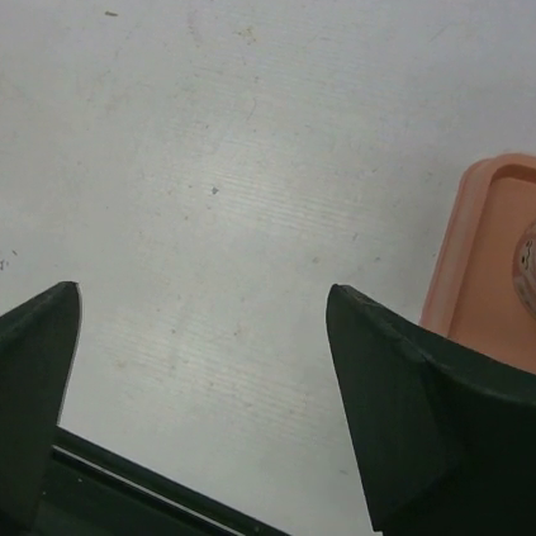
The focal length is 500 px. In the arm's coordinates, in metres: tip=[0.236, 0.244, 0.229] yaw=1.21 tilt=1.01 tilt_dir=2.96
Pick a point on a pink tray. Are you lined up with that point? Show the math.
Pink tray: at (463, 257)
Where the gripper would land if lowered straight down: (296, 291)
Gap right in the image ~ 0.107 m
Gap up in the image ~ 0.020 m
Image right, in the arm's axes = (cos(yaw), sin(yaw)) = (cos(1.21), sin(1.21)) = (0.353, 0.936)
Image up, in the arm's axes = (-sin(yaw), cos(yaw)) = (-0.936, 0.353)
Move = gap right * image right + gap up * image up = 0.107 * (0.353, 0.936) + 0.020 * (-0.936, 0.353) = (0.019, 0.107) m
Target = tip + move = (0.236, 0.244) + (0.019, 0.107) = (0.255, 0.351) m
Length of the move = sqrt(0.019**2 + 0.107**2) = 0.109 m
Lined up (within 0.02 m)? 0.109 >= 0.02, so no
